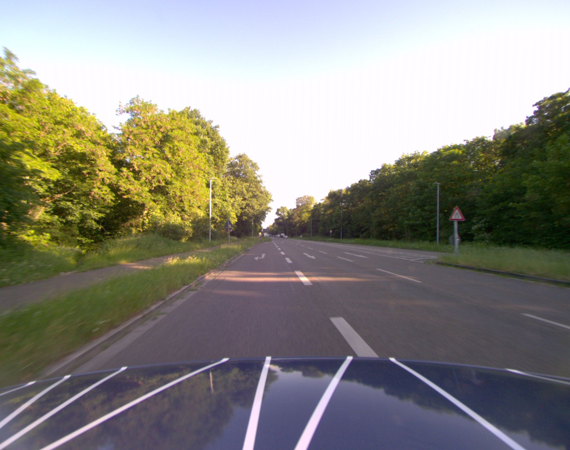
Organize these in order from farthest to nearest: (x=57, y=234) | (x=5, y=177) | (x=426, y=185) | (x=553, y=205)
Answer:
1. (x=426, y=185)
2. (x=553, y=205)
3. (x=57, y=234)
4. (x=5, y=177)

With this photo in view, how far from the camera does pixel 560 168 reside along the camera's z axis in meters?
20.2

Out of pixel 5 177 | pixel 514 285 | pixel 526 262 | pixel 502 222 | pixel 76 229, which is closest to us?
pixel 5 177

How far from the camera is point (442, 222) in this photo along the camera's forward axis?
109ft

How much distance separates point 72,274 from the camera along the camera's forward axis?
8.59m

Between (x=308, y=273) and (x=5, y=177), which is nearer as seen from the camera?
(x=5, y=177)

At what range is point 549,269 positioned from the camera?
350 inches

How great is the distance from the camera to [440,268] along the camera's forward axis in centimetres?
1172

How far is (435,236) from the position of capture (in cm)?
3555

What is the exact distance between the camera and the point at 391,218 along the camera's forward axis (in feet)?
143

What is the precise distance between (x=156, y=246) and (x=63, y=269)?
300 inches

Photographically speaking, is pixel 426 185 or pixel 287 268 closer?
pixel 287 268

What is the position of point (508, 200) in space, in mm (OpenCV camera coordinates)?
(22561, -2427, 26273)

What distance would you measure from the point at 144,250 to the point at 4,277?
8112mm

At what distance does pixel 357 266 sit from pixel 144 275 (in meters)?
9.59

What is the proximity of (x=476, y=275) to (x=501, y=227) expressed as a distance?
26.1 metres

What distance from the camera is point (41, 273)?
24.6 ft

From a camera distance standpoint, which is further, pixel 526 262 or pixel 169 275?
pixel 526 262

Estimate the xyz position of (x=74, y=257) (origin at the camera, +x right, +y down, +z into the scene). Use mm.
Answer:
(-14535, 2259, 15449)

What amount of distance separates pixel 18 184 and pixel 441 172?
4211 centimetres

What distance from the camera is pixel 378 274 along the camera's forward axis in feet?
32.5

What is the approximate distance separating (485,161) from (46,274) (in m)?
50.2

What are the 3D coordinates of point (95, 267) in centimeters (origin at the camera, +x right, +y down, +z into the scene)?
(-817, 182, 972)
